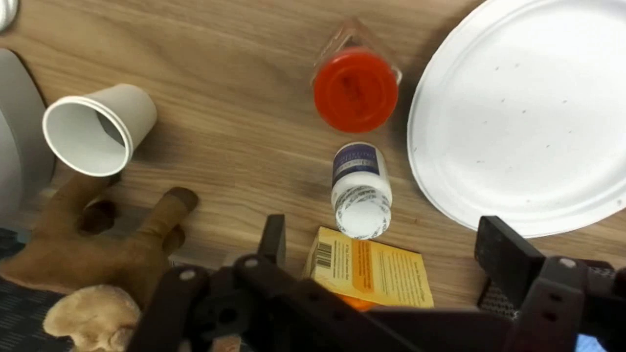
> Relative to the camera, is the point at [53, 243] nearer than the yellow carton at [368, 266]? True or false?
True.
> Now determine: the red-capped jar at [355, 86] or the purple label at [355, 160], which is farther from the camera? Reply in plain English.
Between the red-capped jar at [355, 86] and the purple label at [355, 160], the object deeper in the scene is the purple label.
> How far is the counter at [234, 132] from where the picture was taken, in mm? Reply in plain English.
From the viewpoint of this photo, the counter at [234, 132] is 322 millimeters away.
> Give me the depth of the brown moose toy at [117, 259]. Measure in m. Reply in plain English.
The distance from the camera to the brown moose toy at [117, 259] is 0.270 meters.
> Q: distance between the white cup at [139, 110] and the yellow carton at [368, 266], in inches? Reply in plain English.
As the crow flies, the white cup at [139, 110] to the yellow carton at [368, 266] is 9.5 inches.
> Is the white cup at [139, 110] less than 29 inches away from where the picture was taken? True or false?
True.
